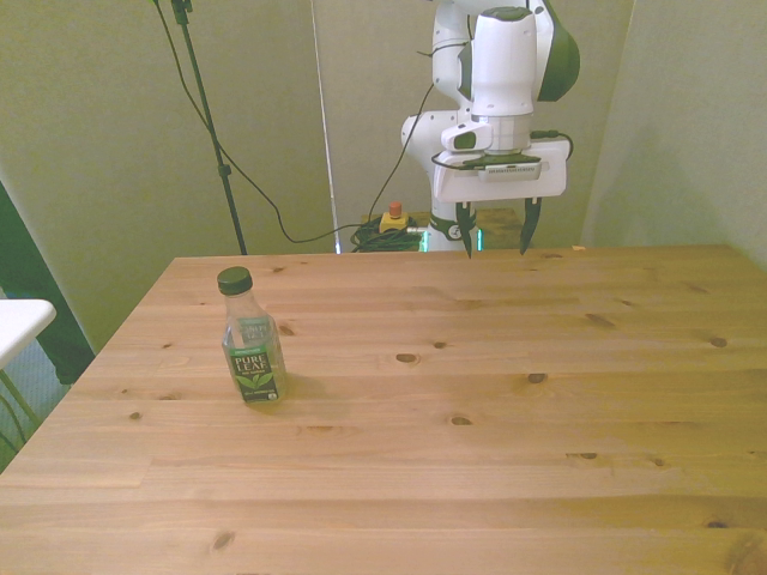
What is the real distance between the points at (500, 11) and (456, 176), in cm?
21.7
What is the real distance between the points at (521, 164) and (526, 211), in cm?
7.5
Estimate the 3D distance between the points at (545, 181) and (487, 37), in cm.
21.8
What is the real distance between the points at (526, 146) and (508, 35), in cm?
14.6
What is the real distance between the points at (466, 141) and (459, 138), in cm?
1.1
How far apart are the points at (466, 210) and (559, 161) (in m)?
0.15
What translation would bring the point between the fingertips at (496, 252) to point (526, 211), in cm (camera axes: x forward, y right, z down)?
-4.3, 3.6, -6.0
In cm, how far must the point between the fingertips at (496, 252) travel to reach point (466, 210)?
9.5
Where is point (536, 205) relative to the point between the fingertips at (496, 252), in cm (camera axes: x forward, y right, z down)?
-4.8, 4.9, -6.8
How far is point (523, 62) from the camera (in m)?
0.61
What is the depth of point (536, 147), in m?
0.69
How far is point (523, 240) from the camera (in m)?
0.76
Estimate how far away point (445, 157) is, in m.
0.69
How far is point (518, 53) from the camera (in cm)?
60.7
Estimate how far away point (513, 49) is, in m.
0.60
